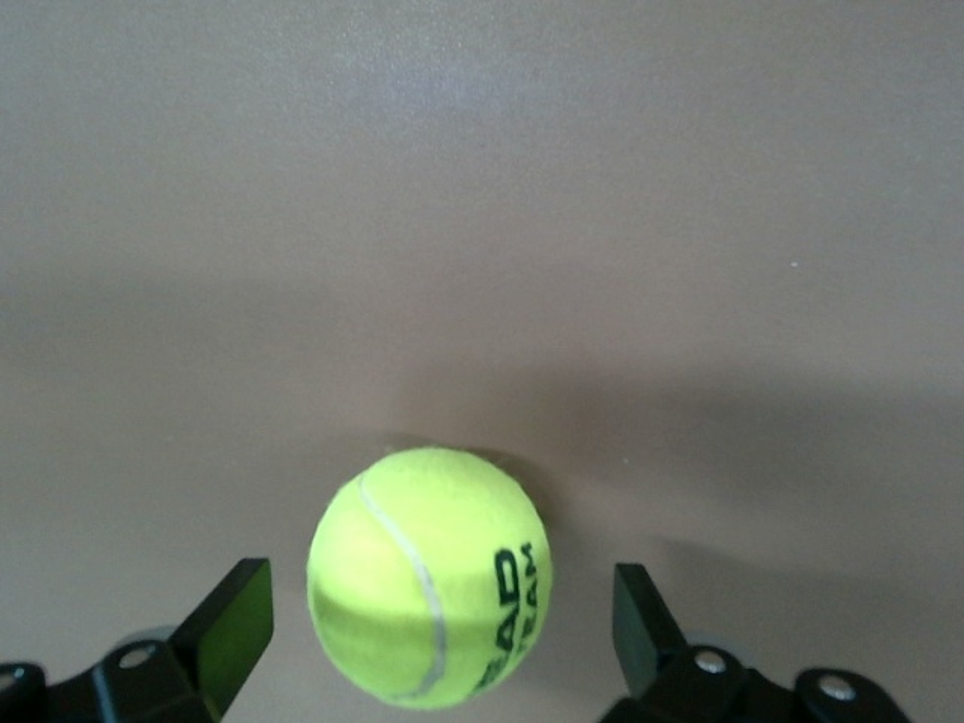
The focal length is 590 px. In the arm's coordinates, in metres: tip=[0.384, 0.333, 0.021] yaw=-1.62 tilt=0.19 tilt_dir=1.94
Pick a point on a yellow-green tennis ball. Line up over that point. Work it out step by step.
Yellow-green tennis ball: at (430, 565)
Going straight down, the gripper lands at: (447, 576)
Offset right in the picture ≈ 0.003 m
Offset up in the picture ≈ 0.020 m
Picture right, in the arm's axes = (cos(yaw), sin(yaw)) = (cos(-1.62), sin(-1.62)) = (-0.049, -0.999)
Picture up, in the arm's axes = (-sin(yaw), cos(yaw)) = (0.999, -0.049)
Move = offset right × picture right + offset up × picture up = 0.003 × (-0.049, -0.999) + 0.020 × (0.999, -0.049) = (0.020, -0.004) m
New position = tip + move = (0.384, 0.333) + (0.020, -0.004) = (0.404, 0.329) m
Length of the move = √(0.020² + (-0.004)²) = 0.02040 m
Lined up already (within 0.02 m)? 0.02040 ≥ 0.02, so no
